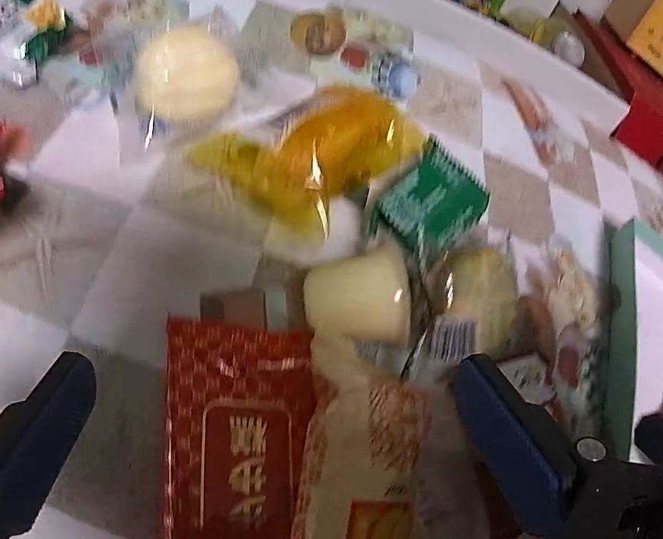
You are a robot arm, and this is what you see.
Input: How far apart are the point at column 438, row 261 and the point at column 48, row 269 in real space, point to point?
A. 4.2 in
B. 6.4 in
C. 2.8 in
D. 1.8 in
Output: B
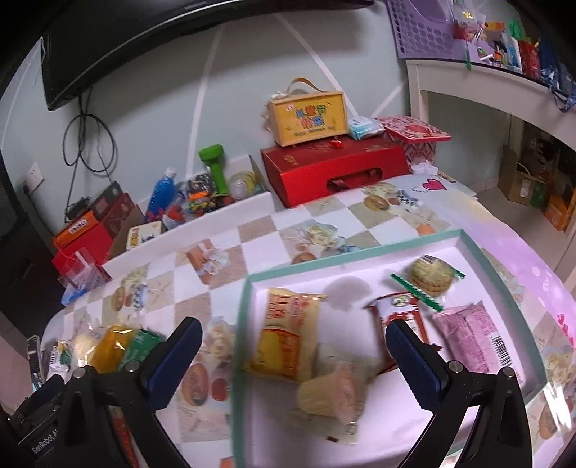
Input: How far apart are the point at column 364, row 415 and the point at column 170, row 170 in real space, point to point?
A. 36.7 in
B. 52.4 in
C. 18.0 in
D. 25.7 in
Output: D
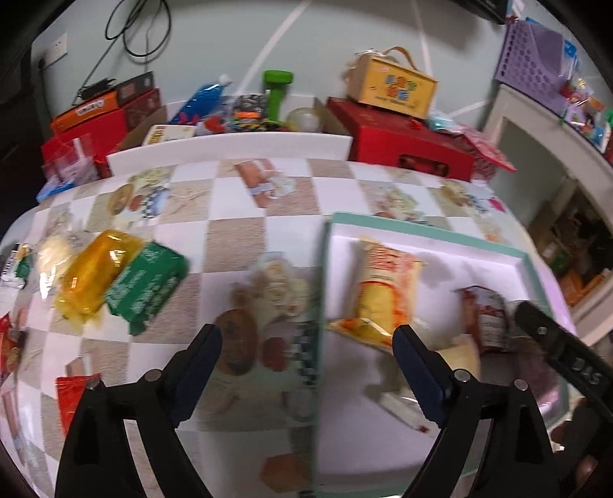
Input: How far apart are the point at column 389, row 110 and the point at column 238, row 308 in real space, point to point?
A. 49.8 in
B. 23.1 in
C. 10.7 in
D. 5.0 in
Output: B
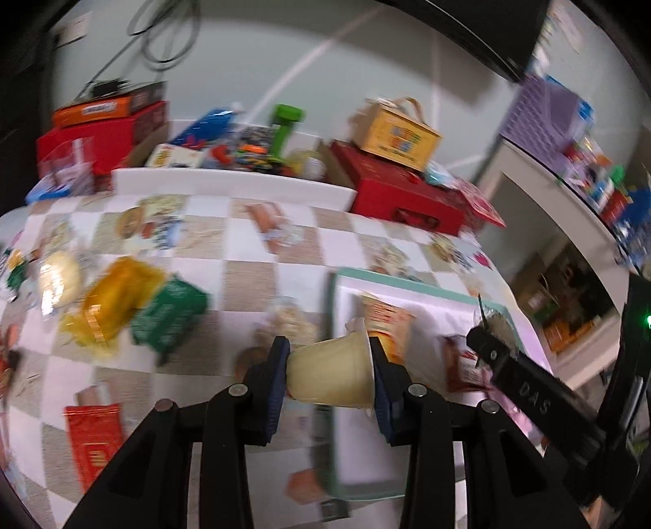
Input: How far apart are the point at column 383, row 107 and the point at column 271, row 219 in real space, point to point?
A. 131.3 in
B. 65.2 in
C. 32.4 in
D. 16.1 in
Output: D
